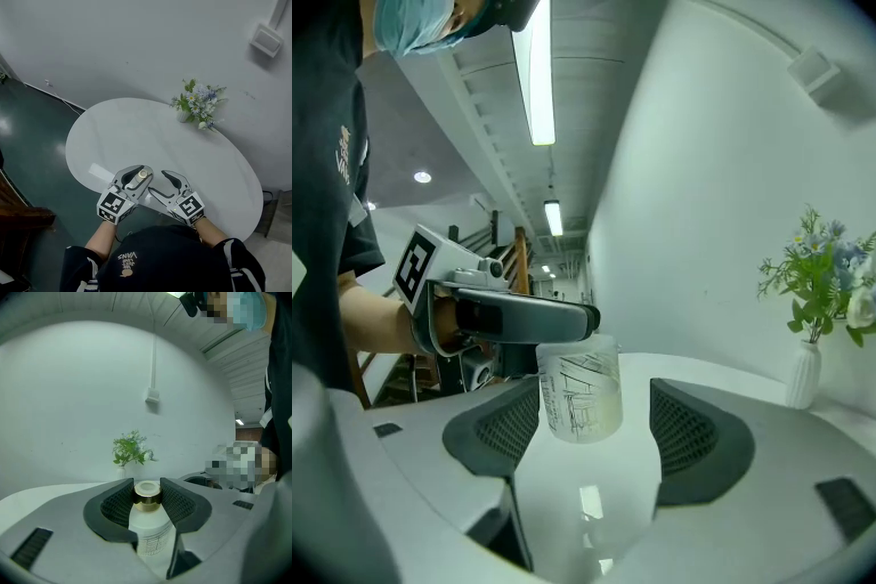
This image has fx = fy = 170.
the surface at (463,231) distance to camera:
3.80 meters
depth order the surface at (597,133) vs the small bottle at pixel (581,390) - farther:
the surface at (597,133)
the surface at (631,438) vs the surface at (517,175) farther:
the surface at (517,175)
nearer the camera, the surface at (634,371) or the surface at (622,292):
the surface at (634,371)
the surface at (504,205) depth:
2.26 meters
